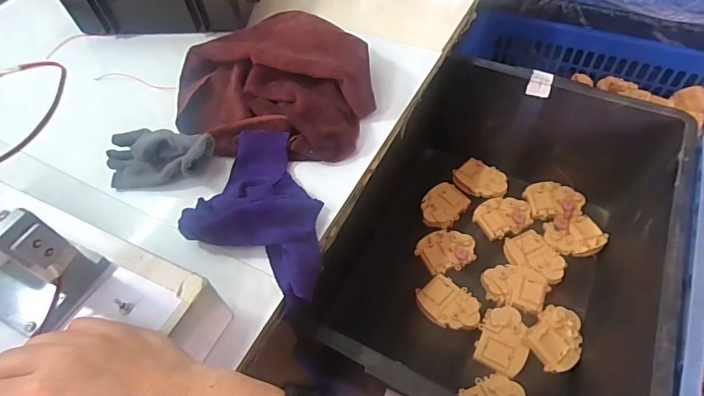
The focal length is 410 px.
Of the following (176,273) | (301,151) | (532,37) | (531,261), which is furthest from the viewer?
(532,37)

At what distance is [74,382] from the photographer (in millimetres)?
225

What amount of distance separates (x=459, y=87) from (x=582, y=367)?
47.0cm

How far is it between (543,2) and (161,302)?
4.314ft

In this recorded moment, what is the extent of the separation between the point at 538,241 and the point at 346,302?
342 mm

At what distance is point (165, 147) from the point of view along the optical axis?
45.1 cm

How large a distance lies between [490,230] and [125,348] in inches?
23.81

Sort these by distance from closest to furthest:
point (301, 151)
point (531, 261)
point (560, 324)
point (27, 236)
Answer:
point (27, 236) → point (301, 151) → point (560, 324) → point (531, 261)

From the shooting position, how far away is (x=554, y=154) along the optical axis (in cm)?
72.3

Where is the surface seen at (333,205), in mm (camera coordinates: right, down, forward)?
(-19, 8, 431)

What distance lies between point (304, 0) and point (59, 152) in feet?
1.428

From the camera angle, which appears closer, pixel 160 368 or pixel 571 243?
pixel 160 368

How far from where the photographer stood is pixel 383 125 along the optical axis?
0.495 meters

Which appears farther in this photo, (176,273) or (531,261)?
(531,261)

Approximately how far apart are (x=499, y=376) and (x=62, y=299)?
532 mm

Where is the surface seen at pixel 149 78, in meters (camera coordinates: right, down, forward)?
(-0.331, -0.196, 0.671)

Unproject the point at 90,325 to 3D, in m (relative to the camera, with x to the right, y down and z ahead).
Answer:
(-0.171, 0.083, 0.268)

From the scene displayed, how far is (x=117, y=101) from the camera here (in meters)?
0.551

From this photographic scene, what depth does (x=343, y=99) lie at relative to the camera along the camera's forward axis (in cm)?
48.0

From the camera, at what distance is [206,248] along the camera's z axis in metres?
0.404

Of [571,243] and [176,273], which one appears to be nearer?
[176,273]

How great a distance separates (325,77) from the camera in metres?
0.477

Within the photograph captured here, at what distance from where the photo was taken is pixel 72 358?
23.6 cm
